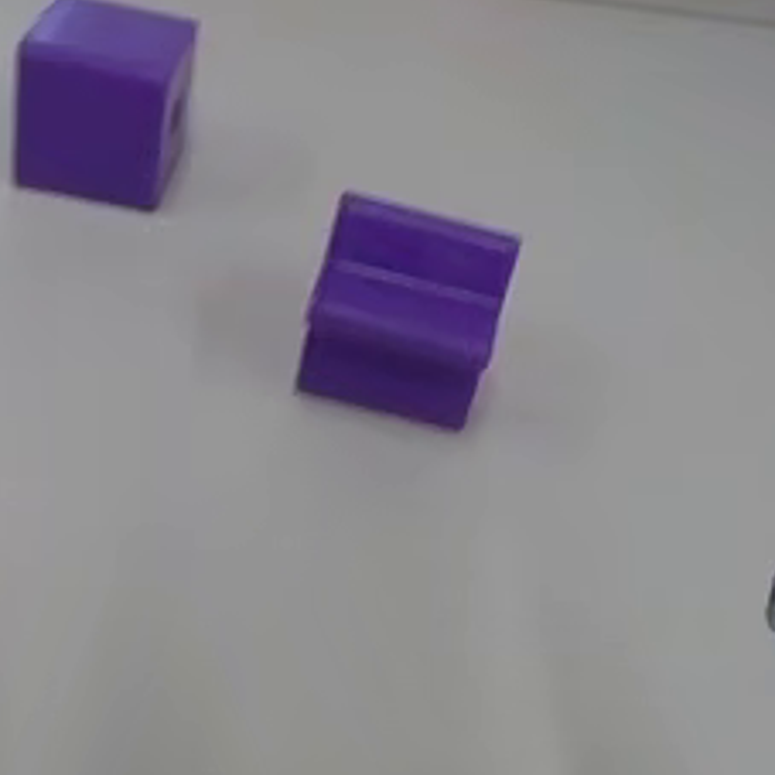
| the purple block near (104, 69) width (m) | 0.031 |
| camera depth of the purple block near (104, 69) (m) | 0.240 |
